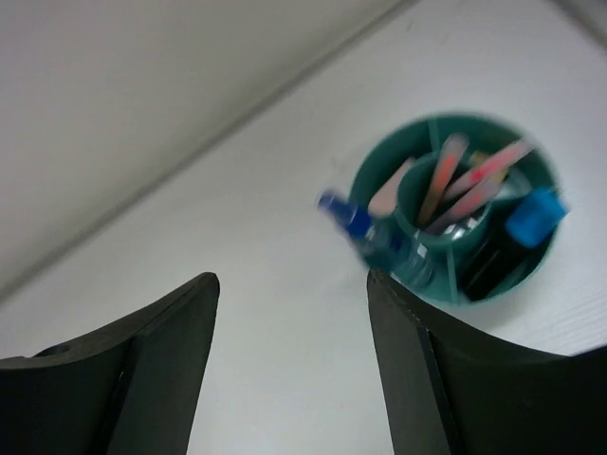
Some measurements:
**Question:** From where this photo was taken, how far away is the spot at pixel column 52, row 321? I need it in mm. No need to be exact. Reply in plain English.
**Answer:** 557 millimetres.

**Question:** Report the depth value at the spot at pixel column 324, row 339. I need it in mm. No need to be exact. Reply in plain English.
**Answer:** I'd estimate 385 millimetres.

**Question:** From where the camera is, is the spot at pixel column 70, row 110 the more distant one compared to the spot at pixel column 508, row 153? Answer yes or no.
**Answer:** yes

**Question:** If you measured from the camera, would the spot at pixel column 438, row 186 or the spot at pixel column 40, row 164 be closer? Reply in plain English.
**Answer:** Pretty sure it's the spot at pixel column 438, row 186.

